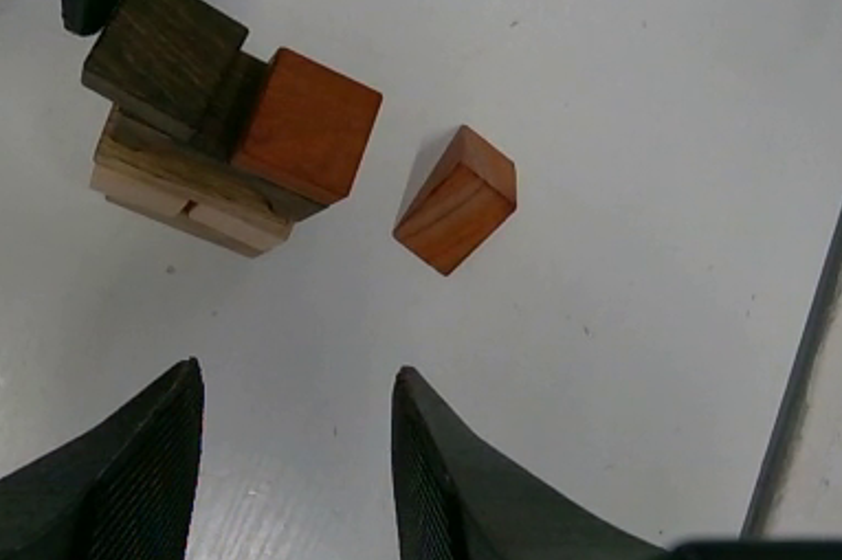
The left/right gap between the gripper fingers and the block located at <464, 198> measures two inches right.
Measured along the approach axis, the fingertips are short of the block located at <464, 198> by six inches.
